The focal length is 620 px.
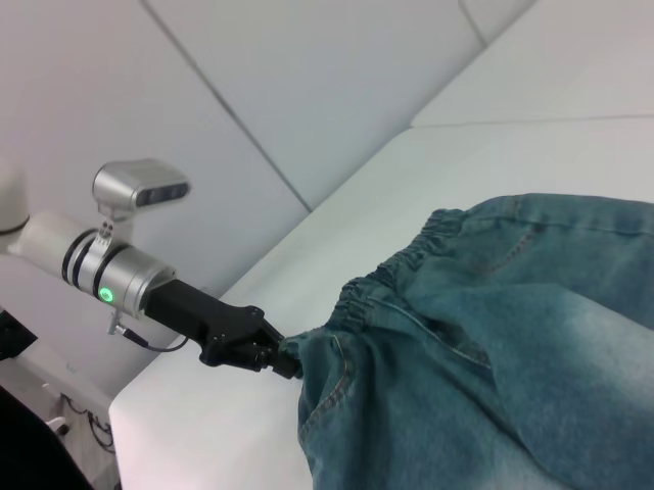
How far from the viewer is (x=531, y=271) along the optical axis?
0.467 metres

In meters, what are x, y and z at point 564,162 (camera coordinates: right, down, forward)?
(0.214, -0.078, 0.578)

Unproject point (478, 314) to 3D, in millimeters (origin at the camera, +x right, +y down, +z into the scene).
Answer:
(99, 47, 423)

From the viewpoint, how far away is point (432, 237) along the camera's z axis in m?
0.527

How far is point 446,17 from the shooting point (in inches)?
36.16

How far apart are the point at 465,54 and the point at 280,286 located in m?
0.469

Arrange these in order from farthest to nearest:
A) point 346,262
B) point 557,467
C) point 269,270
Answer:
point 269,270
point 346,262
point 557,467

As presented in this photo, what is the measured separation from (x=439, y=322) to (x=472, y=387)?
0.215ft

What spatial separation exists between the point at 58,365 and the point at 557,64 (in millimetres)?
1284

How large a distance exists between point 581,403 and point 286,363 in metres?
0.281

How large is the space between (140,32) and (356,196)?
1.106 ft

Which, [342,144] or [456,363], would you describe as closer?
[456,363]

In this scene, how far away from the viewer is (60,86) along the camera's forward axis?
0.717m

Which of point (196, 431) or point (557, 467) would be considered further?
point (196, 431)

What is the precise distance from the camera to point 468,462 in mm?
389

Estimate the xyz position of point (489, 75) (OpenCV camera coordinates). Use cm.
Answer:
(22.1, -24.3, 88.1)

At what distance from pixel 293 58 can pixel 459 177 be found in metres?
0.295

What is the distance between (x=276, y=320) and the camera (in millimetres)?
712

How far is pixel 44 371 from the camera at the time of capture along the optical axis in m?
1.509

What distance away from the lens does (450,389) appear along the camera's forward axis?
0.429 m

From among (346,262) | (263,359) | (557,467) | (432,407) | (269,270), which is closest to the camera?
(557,467)

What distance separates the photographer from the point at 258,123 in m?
0.836

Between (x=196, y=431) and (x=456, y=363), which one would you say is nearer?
(x=456, y=363)
